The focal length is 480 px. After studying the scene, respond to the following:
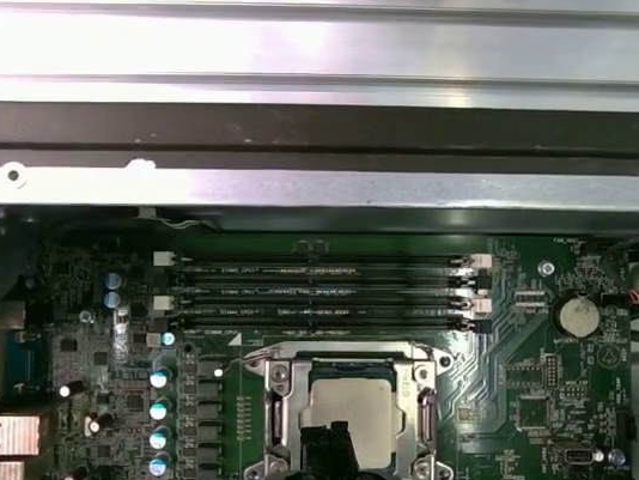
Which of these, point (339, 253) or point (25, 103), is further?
point (339, 253)

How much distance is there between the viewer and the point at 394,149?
87 mm

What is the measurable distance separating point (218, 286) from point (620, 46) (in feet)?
0.857

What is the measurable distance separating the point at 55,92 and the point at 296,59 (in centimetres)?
13.4

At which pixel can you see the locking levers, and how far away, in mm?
(254, 357), 226 mm

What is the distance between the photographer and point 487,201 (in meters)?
0.089

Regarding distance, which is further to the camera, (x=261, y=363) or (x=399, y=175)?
(x=261, y=363)

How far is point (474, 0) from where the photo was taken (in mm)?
274

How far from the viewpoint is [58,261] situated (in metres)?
0.226

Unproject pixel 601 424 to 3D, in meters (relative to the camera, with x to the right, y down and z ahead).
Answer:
(0.142, 0.093, 0.239)

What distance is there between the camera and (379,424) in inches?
8.78

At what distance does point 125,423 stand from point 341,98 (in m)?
0.204

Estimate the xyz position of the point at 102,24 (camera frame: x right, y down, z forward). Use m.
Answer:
(-0.120, -0.119, 0.260)

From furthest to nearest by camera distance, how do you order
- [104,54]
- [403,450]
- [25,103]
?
[104,54], [403,450], [25,103]

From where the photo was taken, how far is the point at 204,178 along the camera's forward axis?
85mm

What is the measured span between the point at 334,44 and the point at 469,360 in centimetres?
18.4

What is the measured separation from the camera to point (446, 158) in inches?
3.47

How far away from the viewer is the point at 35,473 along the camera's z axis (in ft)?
0.659
